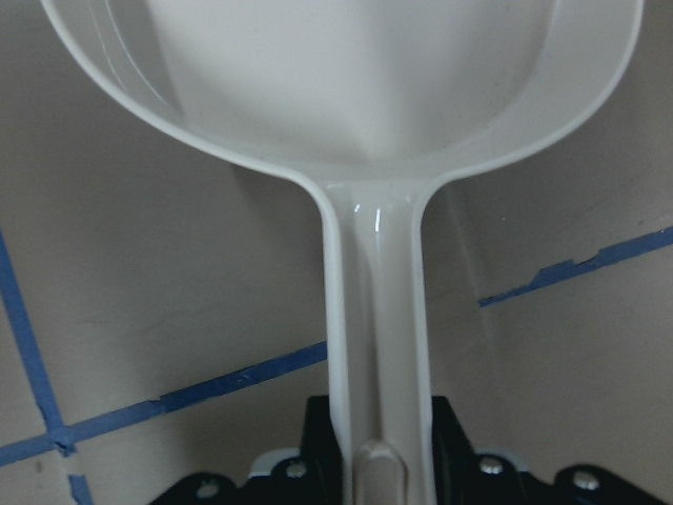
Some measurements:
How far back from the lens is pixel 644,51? 11.0 inches
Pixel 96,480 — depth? 10.2 inches
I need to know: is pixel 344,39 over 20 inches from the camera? No
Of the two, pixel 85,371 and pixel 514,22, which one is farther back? Pixel 85,371
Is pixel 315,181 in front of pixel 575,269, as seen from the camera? Yes
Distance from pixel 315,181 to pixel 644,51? 9.6 inches
